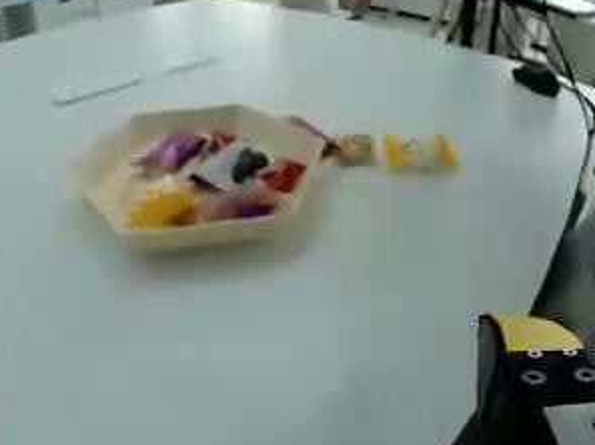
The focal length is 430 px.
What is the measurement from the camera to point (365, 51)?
750 mm

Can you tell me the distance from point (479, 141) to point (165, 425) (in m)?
0.436

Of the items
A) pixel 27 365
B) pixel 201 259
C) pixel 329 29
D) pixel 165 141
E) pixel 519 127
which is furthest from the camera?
pixel 329 29

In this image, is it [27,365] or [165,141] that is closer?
[27,365]

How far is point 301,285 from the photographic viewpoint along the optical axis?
0.284m

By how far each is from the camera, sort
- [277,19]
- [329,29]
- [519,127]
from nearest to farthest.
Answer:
1. [519,127]
2. [329,29]
3. [277,19]

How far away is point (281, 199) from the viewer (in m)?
0.339

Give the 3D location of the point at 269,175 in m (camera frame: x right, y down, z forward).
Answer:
(-0.024, -0.041, 0.366)

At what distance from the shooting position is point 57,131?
44.5 cm

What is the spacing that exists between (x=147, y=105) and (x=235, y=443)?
449 mm

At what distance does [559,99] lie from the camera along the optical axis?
599 mm

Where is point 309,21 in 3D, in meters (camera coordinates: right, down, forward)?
(0.040, -0.483, 0.948)

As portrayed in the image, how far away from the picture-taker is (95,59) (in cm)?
68.3

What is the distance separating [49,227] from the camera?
30.6 cm

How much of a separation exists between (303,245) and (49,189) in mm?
243

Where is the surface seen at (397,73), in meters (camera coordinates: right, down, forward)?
(0.169, -0.234, 0.645)

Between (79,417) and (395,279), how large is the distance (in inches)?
8.55

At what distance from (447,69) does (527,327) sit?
2.228 ft

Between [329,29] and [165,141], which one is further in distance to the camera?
[329,29]

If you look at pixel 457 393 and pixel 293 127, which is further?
pixel 293 127

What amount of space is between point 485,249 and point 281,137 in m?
0.218

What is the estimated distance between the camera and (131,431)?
0.188m

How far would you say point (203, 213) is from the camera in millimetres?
305
